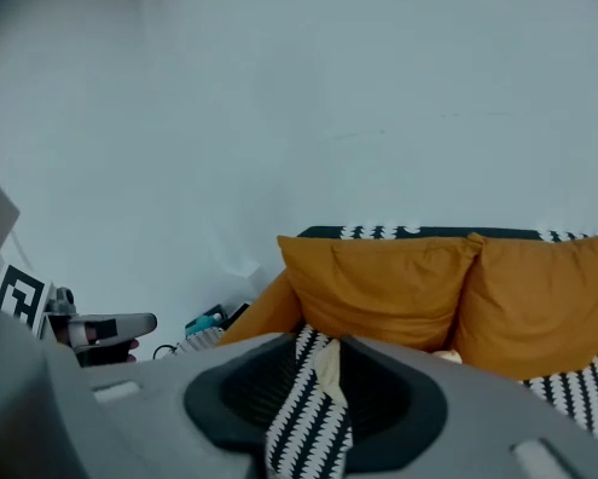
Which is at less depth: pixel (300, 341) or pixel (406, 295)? Pixel (406, 295), I think.
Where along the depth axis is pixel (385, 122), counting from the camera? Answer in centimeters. That's 38.7 centimeters.
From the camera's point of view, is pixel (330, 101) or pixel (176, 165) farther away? Looks like pixel (176, 165).
